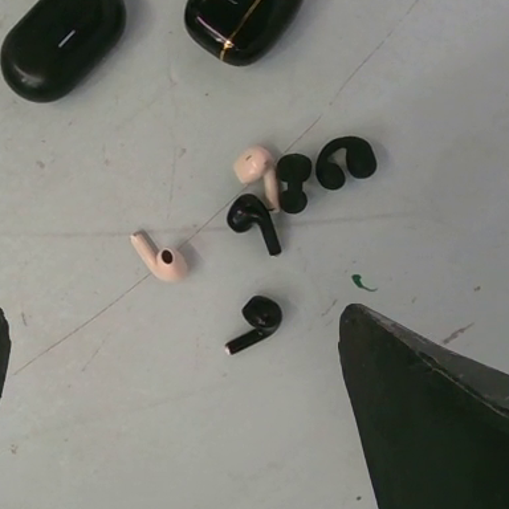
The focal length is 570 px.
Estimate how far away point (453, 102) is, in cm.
26.0
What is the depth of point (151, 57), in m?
0.275
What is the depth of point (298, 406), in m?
0.262
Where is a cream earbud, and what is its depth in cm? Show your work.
Pixel: (166, 264)
Endpoints: (134, 247), (185, 274)
Span in the image = √((185 − 134)² + (274 − 247)²) = 58 px
Actual span ≈ 2.8 cm
Depth = focal length × actual span ÷ span in the image = 570 × 2.8 ÷ 58 = 27.5 cm
